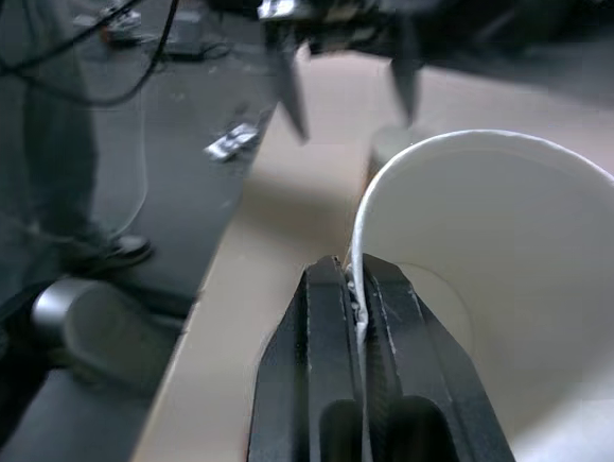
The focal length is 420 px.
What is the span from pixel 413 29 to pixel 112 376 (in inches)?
15.15

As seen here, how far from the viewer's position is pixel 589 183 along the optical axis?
9.5 cm

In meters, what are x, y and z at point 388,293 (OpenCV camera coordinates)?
(0.014, 0.011, 0.072)

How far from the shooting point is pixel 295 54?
254 millimetres

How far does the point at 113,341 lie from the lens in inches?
15.32

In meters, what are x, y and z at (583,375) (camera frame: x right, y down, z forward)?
(0.070, 0.037, 0.105)

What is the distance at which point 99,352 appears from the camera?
1.240 feet

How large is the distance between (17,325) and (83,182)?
580 mm

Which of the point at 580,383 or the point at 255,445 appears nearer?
the point at 255,445

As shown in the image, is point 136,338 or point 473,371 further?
point 136,338

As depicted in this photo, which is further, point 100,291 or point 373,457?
point 100,291

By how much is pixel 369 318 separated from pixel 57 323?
381 mm

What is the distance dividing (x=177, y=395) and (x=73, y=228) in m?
0.827

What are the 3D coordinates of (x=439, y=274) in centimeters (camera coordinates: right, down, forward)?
(4.6, 1.5, 14.5)

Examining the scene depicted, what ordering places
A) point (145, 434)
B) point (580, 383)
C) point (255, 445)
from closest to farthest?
1. point (255, 445)
2. point (580, 383)
3. point (145, 434)

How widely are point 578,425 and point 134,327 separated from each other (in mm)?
389

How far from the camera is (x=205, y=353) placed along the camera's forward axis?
0.304 metres

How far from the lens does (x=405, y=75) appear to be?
0.263 m

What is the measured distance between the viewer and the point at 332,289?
0.072 metres

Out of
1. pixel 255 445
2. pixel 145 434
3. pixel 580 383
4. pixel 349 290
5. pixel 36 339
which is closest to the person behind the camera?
pixel 255 445

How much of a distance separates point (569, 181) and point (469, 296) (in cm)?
6.0

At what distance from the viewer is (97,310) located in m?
0.385

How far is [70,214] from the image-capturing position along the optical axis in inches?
36.05
